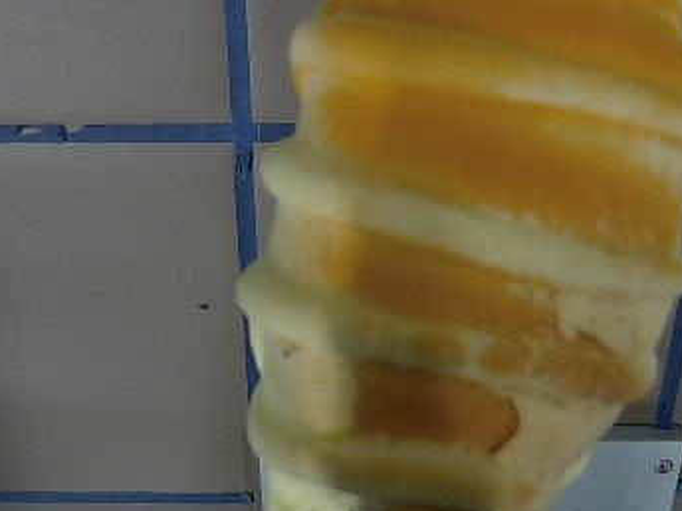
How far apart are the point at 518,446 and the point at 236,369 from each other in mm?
405

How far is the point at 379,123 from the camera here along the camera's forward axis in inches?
5.29

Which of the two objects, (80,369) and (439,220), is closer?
(439,220)

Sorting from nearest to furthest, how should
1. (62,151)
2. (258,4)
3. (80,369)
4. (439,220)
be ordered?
(439,220)
(258,4)
(62,151)
(80,369)

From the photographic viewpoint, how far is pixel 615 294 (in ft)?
0.441

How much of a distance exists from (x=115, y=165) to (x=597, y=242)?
368 millimetres

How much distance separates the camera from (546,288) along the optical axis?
0.437 ft

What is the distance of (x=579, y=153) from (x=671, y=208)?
0.017m

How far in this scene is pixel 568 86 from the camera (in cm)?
13.0

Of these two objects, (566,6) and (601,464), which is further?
(601,464)

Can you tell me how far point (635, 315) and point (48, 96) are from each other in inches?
14.59

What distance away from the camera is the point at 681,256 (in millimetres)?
138

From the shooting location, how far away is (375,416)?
13.6cm

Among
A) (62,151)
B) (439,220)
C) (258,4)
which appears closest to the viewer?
(439,220)

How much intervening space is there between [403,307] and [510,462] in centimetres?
2.8

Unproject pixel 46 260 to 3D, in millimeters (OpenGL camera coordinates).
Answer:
(-157, -3, -495)

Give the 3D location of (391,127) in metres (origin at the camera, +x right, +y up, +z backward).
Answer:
(0.007, 0.019, -0.134)

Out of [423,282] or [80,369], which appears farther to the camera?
[80,369]

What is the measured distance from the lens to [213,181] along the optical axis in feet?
1.540

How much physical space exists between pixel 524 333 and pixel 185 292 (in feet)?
1.270

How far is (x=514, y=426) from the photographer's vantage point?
13.6cm

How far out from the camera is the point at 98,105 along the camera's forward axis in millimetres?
449

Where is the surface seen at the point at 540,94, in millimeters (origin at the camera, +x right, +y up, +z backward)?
(28, 23, -130)
